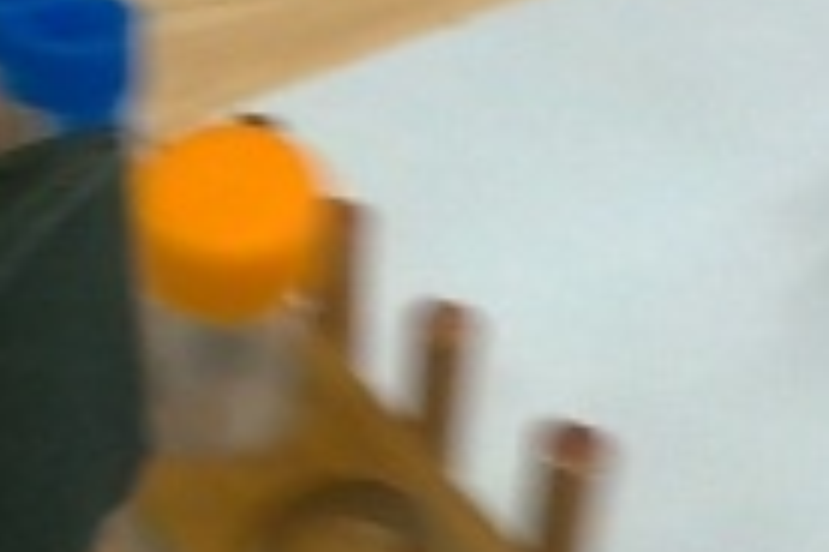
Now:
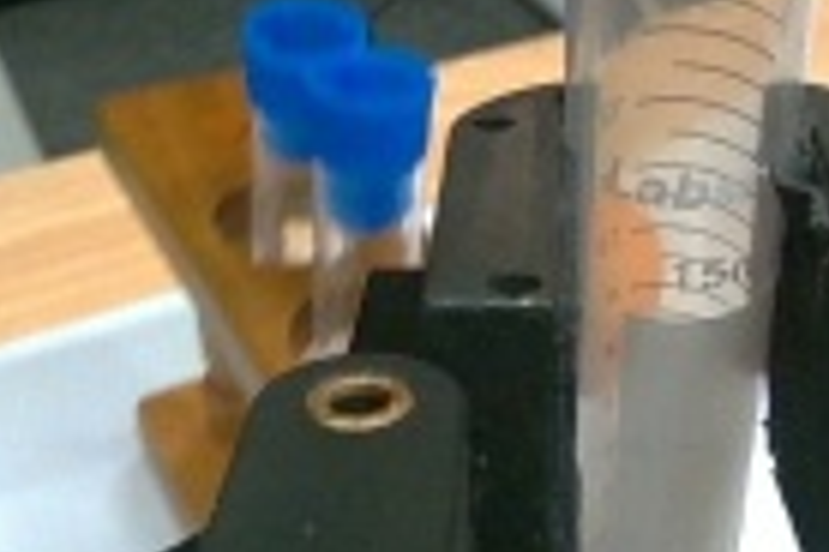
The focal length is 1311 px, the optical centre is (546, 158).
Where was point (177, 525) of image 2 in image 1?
out of view
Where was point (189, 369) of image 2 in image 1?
out of view
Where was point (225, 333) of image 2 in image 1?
out of view
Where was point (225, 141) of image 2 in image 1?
out of view
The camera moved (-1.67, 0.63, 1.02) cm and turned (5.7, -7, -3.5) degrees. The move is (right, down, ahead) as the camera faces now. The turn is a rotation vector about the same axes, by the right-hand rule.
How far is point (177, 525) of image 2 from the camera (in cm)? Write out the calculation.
Match in image 1: out of view, so can't triangulate
Depth by eye ≈ 25.4 cm
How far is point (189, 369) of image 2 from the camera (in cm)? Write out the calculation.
Match in image 1: out of view, so can't triangulate
Depth by eye ≈ 29.1 cm
